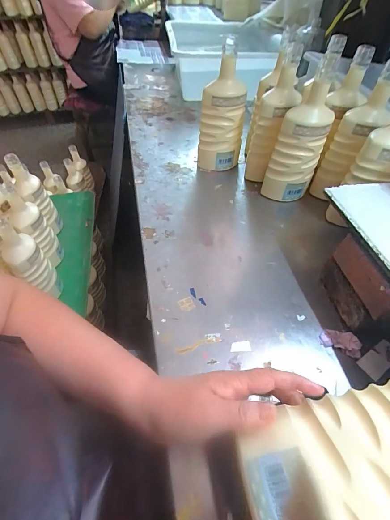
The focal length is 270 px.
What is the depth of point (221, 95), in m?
0.573
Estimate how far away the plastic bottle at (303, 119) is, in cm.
55.3
